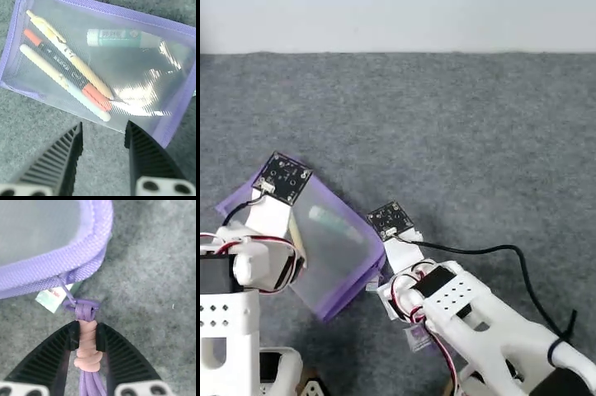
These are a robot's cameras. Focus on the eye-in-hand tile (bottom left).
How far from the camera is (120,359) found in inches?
3.70

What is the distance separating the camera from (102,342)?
0.11m

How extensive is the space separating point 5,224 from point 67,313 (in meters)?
0.07

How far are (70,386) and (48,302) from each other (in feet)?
0.23

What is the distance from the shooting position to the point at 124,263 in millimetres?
123

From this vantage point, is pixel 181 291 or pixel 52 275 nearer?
pixel 52 275

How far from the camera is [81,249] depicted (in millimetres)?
77

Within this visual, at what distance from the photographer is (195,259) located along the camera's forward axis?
12.0 centimetres

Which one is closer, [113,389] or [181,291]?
[113,389]

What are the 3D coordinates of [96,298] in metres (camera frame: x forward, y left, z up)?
(0.127, 0.001, 0.000)

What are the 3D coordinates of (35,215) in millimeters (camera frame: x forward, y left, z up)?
(122, 41, 54)

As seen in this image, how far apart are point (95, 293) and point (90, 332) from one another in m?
0.03

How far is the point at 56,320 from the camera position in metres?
0.13

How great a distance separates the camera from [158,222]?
11.9 centimetres

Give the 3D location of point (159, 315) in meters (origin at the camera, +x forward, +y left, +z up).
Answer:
(0.127, -0.042, -0.012)

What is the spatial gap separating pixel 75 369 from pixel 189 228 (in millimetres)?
124

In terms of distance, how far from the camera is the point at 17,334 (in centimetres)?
13.4

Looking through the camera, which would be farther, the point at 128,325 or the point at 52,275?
the point at 128,325

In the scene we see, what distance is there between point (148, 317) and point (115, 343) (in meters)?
0.04

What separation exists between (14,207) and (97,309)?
8.7 centimetres

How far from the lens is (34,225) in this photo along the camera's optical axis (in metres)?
0.12
